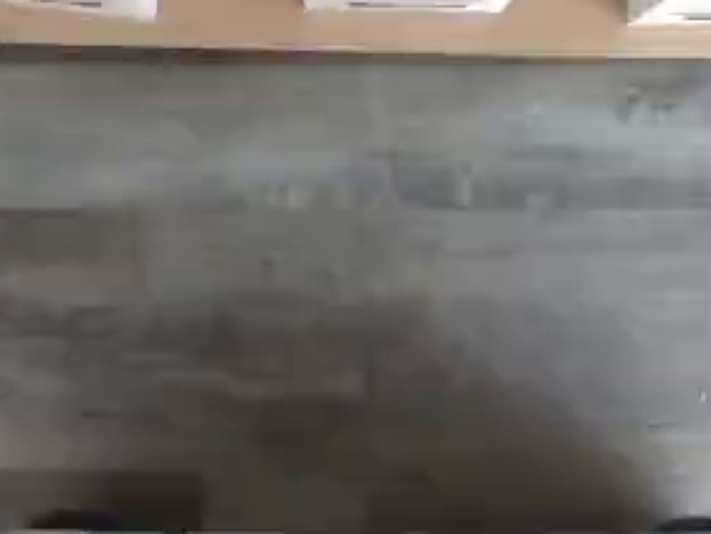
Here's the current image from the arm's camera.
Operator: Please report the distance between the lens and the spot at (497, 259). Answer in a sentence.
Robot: That's 39.2 inches.
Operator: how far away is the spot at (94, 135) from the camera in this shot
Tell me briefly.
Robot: Estimated at 39.1 inches.
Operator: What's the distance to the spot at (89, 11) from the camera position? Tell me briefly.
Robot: Somewhere near 35.6 inches.
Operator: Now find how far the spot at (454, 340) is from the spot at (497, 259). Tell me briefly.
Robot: 2.4 inches
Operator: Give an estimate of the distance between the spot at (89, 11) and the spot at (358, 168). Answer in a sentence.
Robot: My estimate is 8.0 inches.
